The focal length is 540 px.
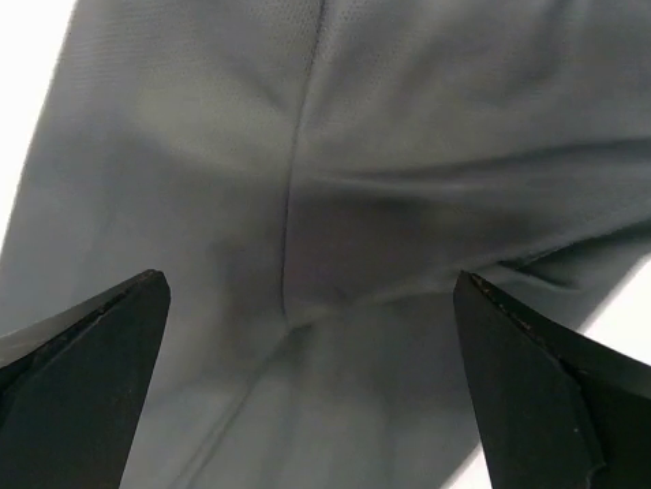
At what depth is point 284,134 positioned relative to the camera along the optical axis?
170 millimetres

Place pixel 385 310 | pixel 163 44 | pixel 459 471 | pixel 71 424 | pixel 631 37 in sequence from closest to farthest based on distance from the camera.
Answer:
pixel 71 424, pixel 631 37, pixel 163 44, pixel 385 310, pixel 459 471

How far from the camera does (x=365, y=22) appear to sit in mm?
152

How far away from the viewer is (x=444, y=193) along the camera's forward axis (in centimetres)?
16.7

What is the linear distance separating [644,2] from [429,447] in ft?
0.550

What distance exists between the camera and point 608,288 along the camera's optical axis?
171 mm

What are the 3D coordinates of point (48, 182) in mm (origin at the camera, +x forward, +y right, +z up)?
(193, -100, 23)

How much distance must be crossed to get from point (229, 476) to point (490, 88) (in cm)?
19.2

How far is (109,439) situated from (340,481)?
0.449 ft

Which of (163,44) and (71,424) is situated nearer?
(71,424)

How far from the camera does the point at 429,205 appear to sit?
6.60 inches

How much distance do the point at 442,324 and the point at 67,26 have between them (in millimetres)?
158

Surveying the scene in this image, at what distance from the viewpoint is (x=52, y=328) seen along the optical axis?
10.1 cm

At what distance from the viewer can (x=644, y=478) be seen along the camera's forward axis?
2.44 inches

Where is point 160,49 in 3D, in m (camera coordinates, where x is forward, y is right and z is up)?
(0.166, -0.052, 0.061)

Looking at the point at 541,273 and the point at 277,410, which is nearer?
the point at 541,273

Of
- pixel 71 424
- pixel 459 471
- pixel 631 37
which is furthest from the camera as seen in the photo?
pixel 459 471

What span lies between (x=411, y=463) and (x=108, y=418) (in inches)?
5.50

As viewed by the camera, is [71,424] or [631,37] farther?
[631,37]

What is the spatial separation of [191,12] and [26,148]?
8.0 cm

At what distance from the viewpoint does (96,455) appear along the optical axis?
0.356ft

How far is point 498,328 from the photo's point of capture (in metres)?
0.114

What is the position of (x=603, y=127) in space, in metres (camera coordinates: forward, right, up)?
(0.152, 0.081, 0.034)
